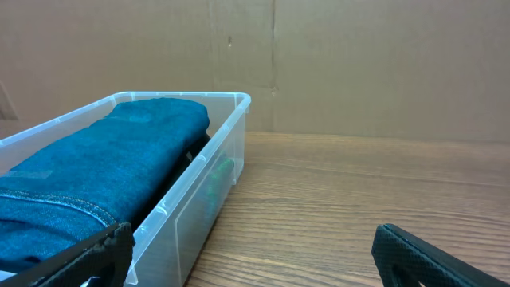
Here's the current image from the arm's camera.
The garment at pixel <101, 168> lies ahead of the gripper tips, along the gripper axis, by 15.5 cm.
To line the gripper up with the garment at pixel <101, 168>, it needs to move 15.6 cm left.
